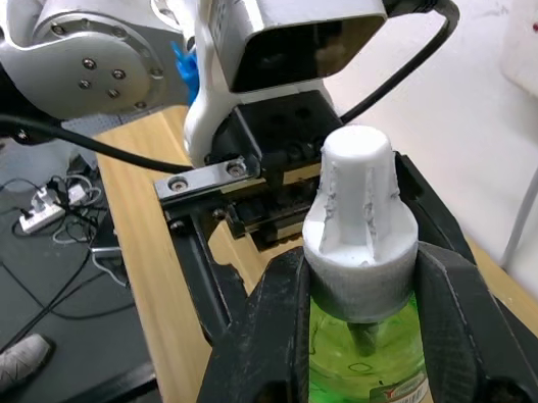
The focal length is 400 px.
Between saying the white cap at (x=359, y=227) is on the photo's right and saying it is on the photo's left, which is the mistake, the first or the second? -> the second
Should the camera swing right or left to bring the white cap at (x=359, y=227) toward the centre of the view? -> right
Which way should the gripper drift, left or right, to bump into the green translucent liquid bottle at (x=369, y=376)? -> right
